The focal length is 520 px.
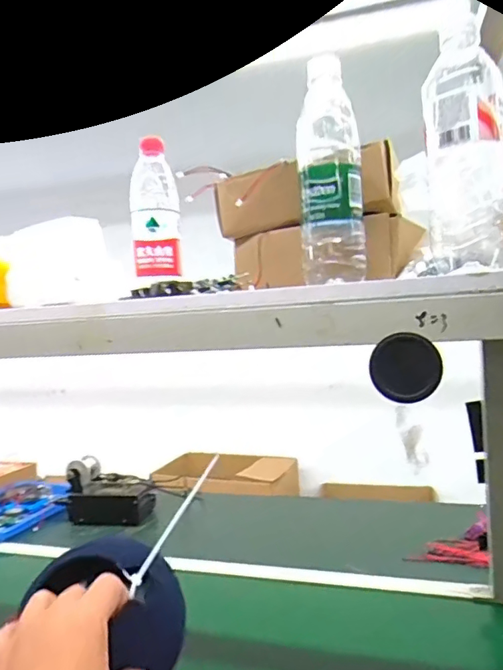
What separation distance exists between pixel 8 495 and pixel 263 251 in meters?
1.168

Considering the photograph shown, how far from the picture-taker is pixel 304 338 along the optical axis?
19.53 inches

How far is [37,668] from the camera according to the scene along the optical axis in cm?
30.1

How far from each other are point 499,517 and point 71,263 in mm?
772

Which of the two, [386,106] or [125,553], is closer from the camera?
[125,553]

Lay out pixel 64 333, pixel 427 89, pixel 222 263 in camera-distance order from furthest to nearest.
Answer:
pixel 222 263, pixel 64 333, pixel 427 89

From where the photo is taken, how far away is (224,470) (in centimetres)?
246.6

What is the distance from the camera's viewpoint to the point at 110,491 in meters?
1.295

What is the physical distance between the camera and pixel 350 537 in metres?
1.294

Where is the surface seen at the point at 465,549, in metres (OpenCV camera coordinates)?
(0.421, 0.422, 1.019)

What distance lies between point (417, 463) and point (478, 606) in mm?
1902

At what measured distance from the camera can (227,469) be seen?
2.483 meters

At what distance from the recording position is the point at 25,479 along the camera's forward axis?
5.025 feet

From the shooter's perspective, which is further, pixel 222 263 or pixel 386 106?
pixel 386 106

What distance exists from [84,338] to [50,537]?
86.3 cm

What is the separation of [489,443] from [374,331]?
1.608ft

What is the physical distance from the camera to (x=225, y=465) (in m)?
2.484

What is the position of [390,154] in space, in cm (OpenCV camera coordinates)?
(15.3, -20.0, 57.4)

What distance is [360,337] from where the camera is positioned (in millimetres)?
485

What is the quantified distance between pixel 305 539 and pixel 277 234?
989mm

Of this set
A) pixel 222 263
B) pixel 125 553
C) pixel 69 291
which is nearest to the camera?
pixel 125 553

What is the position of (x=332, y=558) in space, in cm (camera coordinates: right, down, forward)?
(20.3, 56.4, 130.8)

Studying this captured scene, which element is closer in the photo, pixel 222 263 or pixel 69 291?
pixel 69 291
